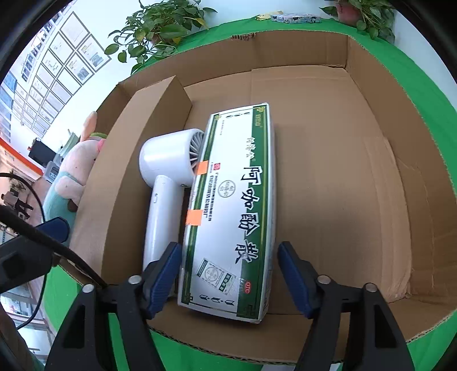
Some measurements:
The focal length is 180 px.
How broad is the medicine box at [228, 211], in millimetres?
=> 63
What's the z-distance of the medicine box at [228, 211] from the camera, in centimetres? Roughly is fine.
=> 12
